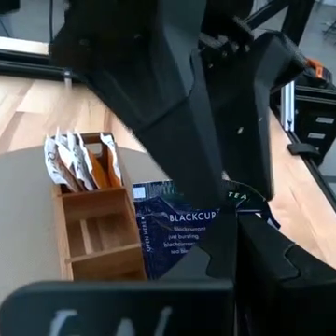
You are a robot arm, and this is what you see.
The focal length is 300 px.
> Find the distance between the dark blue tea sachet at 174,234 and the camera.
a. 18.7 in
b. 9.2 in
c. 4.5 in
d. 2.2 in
c. 4.5 in
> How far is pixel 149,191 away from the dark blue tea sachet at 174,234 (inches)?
0.7 in
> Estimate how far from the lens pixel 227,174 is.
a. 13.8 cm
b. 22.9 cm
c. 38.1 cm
a. 13.8 cm
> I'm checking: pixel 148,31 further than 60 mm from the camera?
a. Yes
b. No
a. Yes
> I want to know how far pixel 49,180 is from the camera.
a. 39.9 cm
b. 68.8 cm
a. 39.9 cm
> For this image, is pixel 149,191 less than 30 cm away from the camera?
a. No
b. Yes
b. Yes
